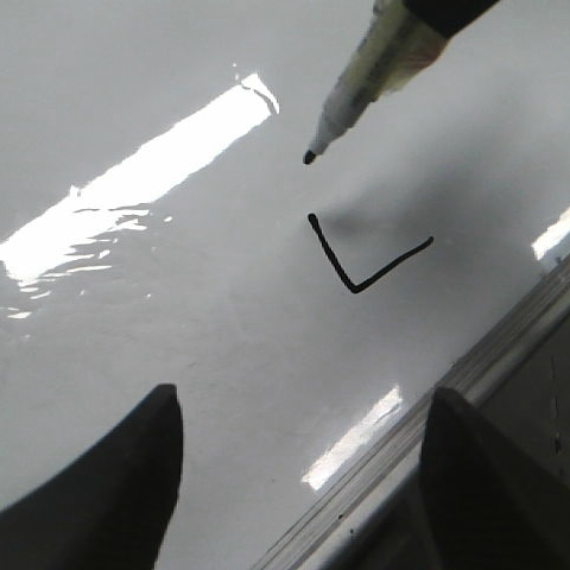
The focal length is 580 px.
Q1. how far is the hand from the marker at pixel (410,32) at the finger tips
A1. 5.5 inches

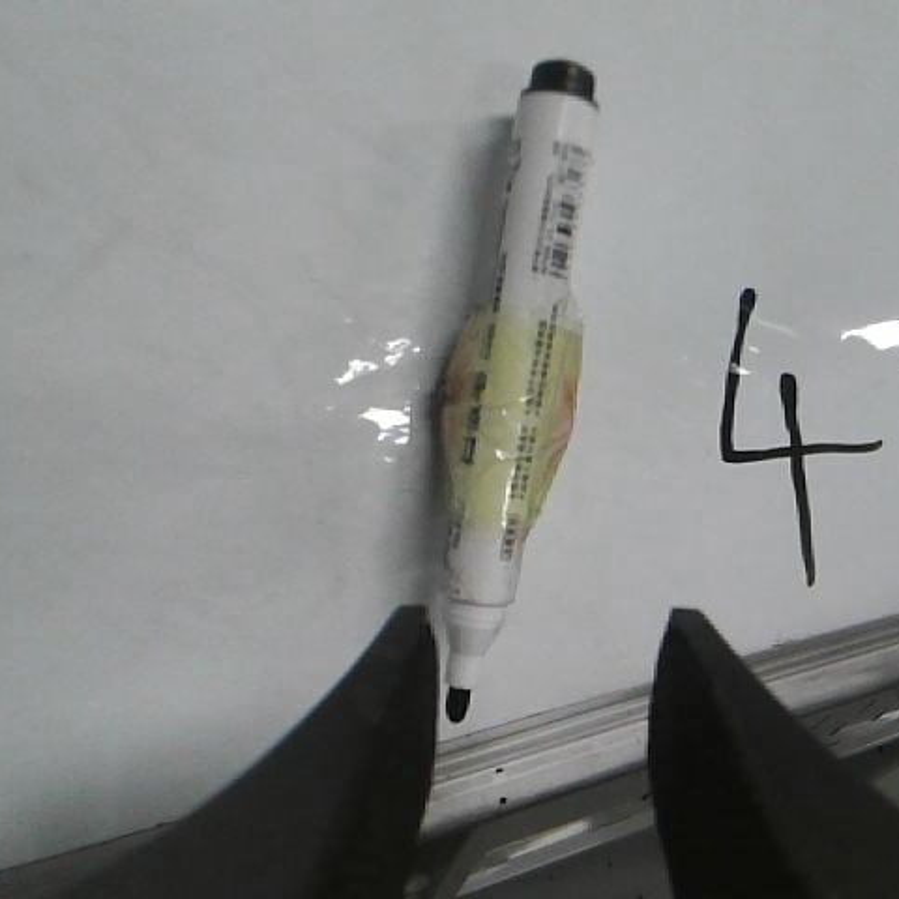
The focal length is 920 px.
Q2. how far is the hand from the whiteboard at pixel (225,206) at the finger tips
A2. 4.3 inches

